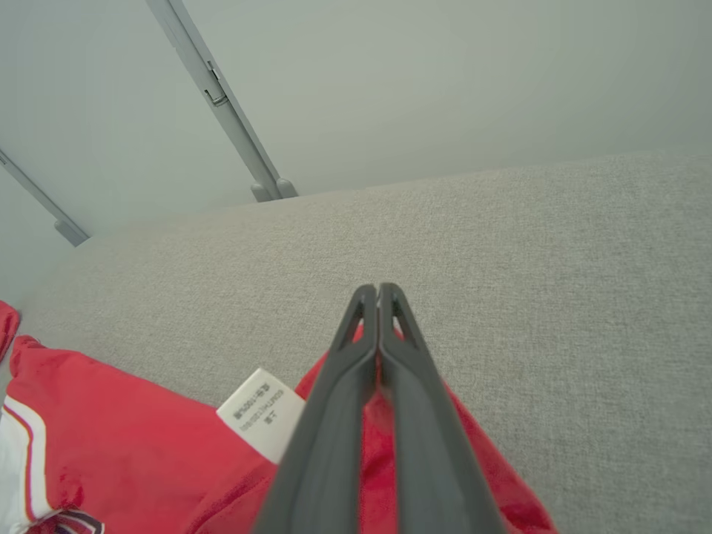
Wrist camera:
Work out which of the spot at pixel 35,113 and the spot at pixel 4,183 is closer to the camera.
Of the spot at pixel 35,113 and the spot at pixel 4,183, the shallower in depth is the spot at pixel 35,113.
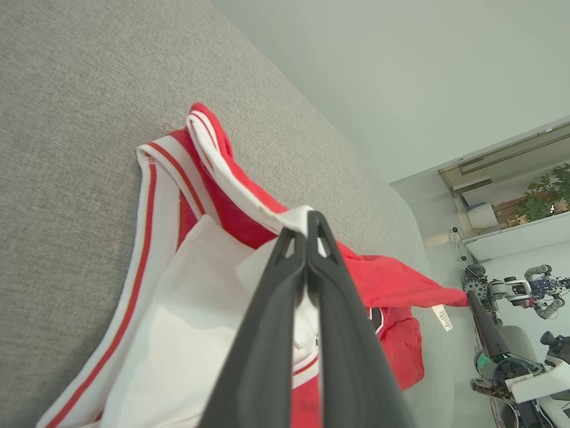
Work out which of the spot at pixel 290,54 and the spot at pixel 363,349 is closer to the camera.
Of the spot at pixel 290,54 and the spot at pixel 363,349, the shallower in depth is the spot at pixel 363,349.
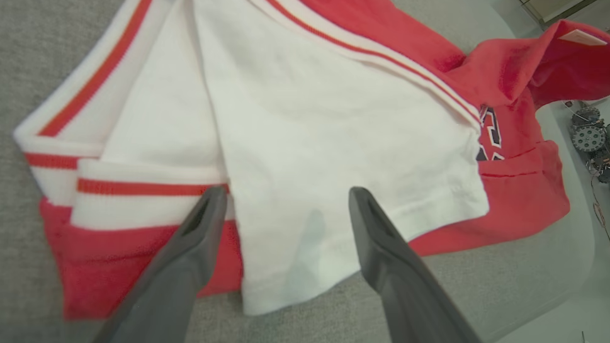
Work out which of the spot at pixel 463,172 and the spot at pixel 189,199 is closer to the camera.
Of the spot at pixel 463,172 and the spot at pixel 189,199, the shallower in depth is the spot at pixel 189,199.
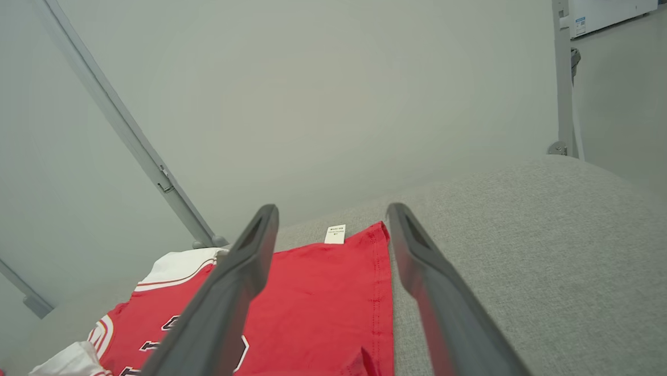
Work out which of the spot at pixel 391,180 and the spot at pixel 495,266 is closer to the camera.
Of the spot at pixel 391,180 and the spot at pixel 495,266, the shallower in depth is the spot at pixel 495,266.
